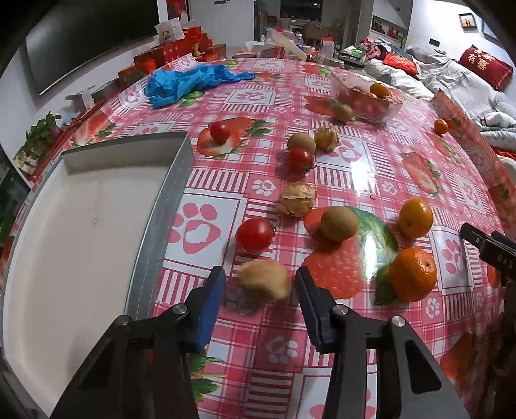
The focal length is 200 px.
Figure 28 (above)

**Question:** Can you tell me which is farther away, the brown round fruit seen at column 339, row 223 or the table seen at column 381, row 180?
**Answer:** the table

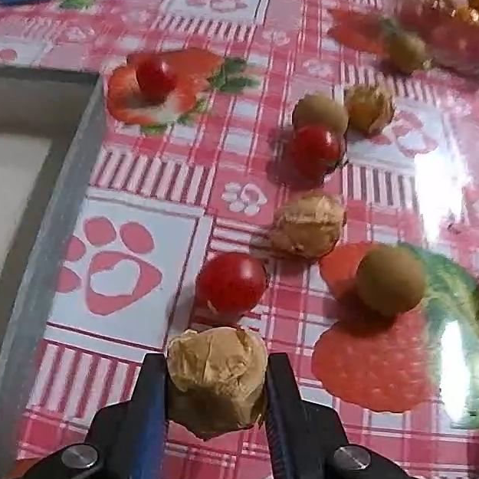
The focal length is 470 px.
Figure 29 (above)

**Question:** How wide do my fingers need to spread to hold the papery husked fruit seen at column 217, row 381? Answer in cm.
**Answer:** 2.3 cm

